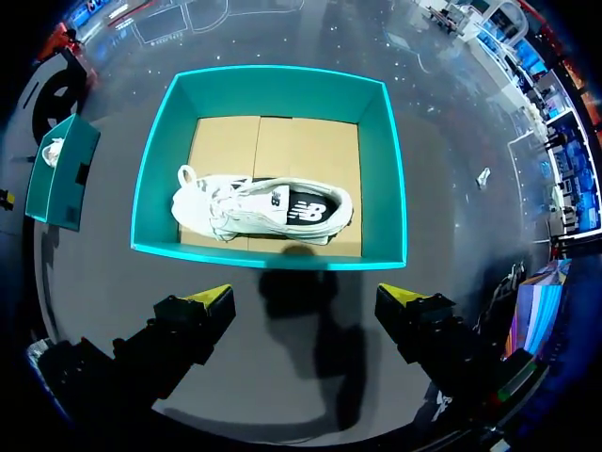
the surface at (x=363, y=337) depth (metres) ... 0.343
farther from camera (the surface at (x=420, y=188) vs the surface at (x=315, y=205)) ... surface at (x=420, y=188)
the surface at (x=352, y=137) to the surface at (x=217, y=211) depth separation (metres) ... 0.134
